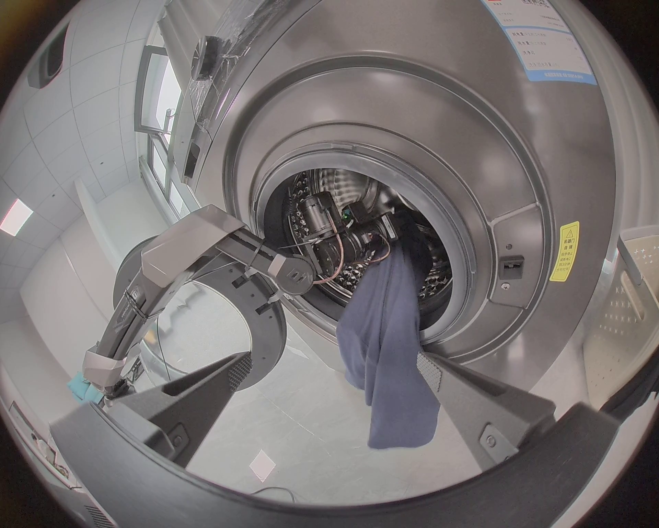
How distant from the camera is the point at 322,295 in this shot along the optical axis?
0.390 meters

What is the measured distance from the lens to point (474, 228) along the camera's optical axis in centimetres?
11.8

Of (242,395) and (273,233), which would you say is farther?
(242,395)

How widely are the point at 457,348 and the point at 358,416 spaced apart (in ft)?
1.405

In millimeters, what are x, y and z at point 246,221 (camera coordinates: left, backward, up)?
(148, -295, 74)

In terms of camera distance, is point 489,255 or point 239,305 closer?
point 489,255

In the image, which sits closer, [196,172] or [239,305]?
[196,172]

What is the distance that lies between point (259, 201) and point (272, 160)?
67mm

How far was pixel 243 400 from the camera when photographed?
648mm

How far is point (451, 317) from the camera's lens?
179 mm

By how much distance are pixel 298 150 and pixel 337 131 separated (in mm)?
45

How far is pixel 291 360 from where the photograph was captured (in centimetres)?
76.2

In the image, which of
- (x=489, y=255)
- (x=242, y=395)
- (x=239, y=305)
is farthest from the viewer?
(x=242, y=395)

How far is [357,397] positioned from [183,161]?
77.8 centimetres

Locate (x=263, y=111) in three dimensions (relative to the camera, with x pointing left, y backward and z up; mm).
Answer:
(67, -140, 154)

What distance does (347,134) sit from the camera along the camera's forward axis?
0.127 meters

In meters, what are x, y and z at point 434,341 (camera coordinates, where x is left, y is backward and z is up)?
(-0.151, -0.223, -0.114)

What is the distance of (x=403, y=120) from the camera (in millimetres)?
99

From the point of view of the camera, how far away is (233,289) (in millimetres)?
333

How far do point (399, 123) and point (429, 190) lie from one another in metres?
0.055

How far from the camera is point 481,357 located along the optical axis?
0.181 metres

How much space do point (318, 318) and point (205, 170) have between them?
1.190 ft

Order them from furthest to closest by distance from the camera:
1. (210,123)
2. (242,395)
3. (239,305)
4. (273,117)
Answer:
1. (242,395)
2. (239,305)
3. (210,123)
4. (273,117)
